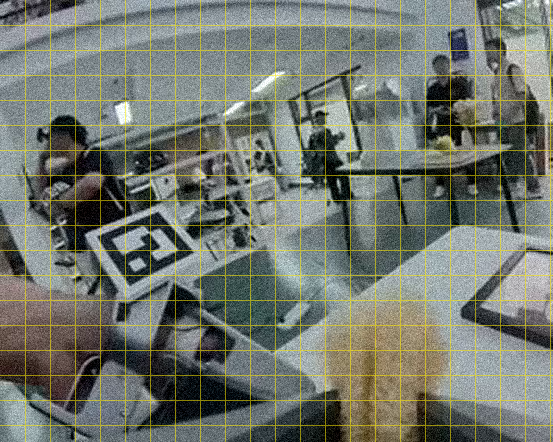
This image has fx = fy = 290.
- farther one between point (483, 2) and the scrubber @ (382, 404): point (483, 2)
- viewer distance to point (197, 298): 0.20 m
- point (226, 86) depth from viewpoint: 4.87 m
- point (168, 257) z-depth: 0.21 m
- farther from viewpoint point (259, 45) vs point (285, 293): point (259, 45)
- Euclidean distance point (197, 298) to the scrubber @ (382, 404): 0.15 m
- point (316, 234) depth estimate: 3.34 m
